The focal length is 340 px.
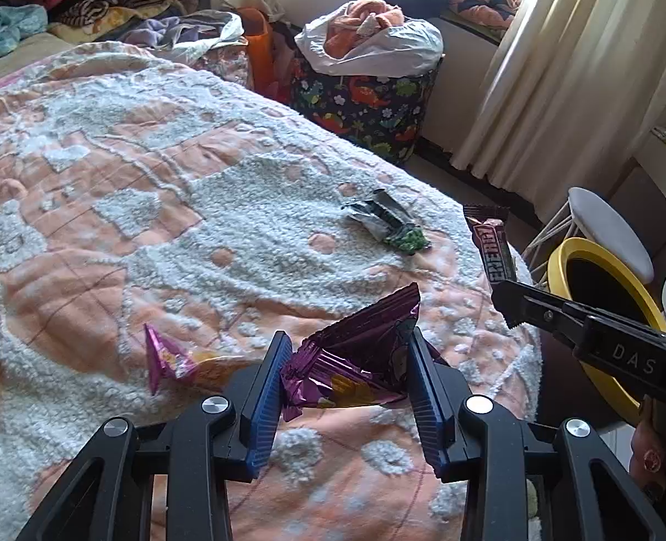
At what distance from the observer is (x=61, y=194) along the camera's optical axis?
0.21 m

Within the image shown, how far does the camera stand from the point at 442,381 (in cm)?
9.1

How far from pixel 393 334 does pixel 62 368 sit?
0.589 ft

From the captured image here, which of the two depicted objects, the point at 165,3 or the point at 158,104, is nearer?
the point at 158,104

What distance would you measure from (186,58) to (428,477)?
50.10 inches

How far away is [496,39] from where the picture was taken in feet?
3.31

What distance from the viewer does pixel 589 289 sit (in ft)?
1.32

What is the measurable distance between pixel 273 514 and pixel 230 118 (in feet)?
1.17

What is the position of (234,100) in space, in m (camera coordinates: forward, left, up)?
(0.363, 0.120, 0.204)

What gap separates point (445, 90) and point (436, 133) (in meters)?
0.20

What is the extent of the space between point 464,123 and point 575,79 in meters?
0.53

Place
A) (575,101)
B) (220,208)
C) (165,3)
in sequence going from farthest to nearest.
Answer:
(165,3)
(575,101)
(220,208)

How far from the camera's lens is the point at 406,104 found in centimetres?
103.0

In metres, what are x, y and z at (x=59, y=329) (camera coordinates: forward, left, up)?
(0.148, 0.159, -0.036)

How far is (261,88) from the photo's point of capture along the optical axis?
55.22 inches

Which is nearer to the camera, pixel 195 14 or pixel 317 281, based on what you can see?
pixel 317 281

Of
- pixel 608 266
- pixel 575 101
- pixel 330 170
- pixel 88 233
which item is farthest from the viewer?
pixel 575 101

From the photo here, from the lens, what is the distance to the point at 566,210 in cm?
80.6

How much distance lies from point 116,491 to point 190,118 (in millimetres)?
359

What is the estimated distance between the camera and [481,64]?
1.08 metres

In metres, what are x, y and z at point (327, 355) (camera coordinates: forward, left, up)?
(0.114, 0.002, -0.029)

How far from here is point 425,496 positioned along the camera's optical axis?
151 millimetres

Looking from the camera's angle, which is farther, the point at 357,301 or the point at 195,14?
the point at 195,14
